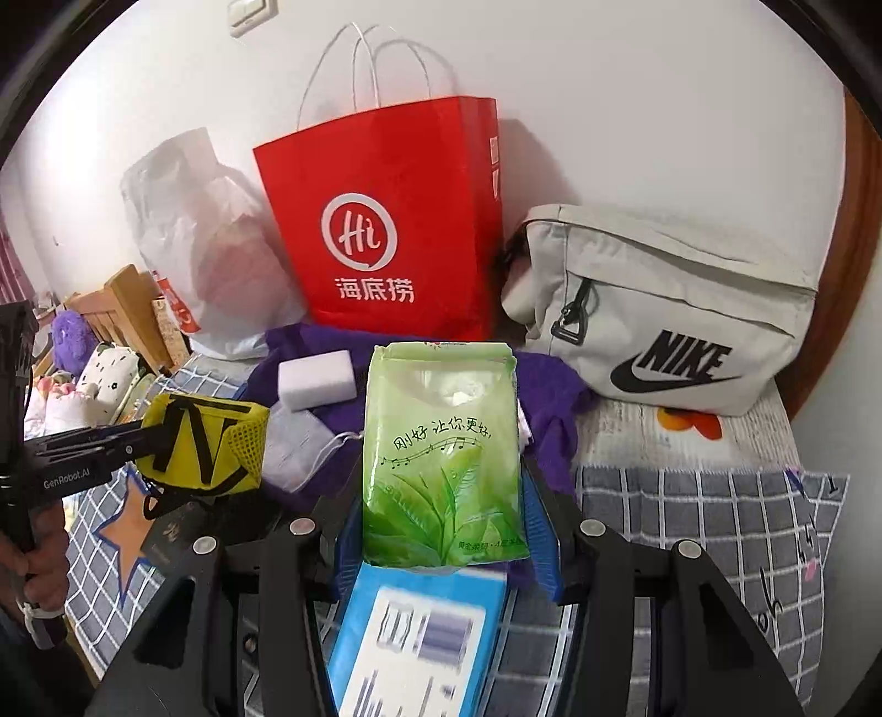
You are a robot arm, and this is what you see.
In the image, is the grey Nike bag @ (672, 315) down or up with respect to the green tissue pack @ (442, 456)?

up

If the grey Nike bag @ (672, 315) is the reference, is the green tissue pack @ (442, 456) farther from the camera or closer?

closer

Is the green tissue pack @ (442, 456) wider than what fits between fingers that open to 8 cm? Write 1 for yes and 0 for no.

0

